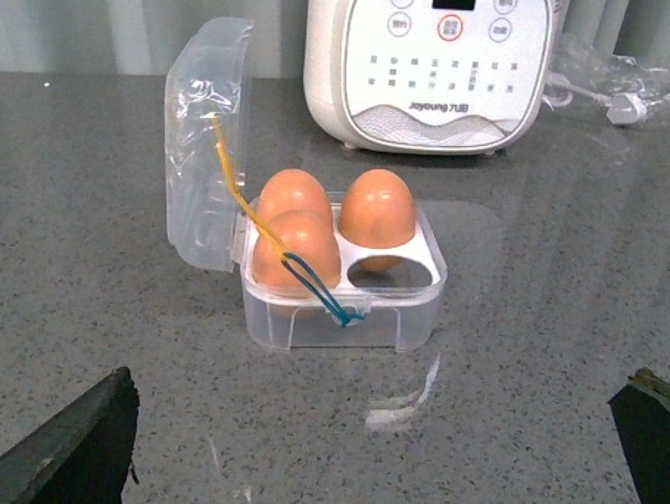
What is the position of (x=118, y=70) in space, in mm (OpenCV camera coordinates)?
(-261, -219, 707)

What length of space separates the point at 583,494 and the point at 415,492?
66 millimetres

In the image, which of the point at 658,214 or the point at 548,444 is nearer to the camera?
the point at 548,444

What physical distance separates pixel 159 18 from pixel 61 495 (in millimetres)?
700

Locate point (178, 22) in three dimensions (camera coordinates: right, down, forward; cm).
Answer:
(-18.2, -26.7, 68.6)

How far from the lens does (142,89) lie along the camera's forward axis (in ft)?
2.155

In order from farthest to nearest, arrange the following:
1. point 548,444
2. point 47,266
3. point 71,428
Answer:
point 47,266 > point 548,444 > point 71,428

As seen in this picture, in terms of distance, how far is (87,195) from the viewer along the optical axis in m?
0.424

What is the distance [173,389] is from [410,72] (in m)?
0.299

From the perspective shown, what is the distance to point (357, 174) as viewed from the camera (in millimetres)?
480

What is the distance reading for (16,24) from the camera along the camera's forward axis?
2.210 ft

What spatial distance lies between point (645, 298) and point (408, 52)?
236mm

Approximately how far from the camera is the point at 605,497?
0.226 m

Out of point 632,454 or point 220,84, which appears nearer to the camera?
point 632,454

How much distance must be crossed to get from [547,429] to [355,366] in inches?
3.52

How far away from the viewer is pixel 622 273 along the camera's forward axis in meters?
0.372

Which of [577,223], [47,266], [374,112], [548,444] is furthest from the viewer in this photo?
[374,112]

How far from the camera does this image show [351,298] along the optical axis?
0.270m

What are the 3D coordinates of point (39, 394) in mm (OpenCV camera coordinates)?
(-130, 63, 253)

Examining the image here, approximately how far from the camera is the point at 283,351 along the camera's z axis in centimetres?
28.7

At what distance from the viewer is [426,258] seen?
308 millimetres

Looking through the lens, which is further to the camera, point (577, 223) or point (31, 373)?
point (577, 223)

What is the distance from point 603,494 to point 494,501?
44 mm
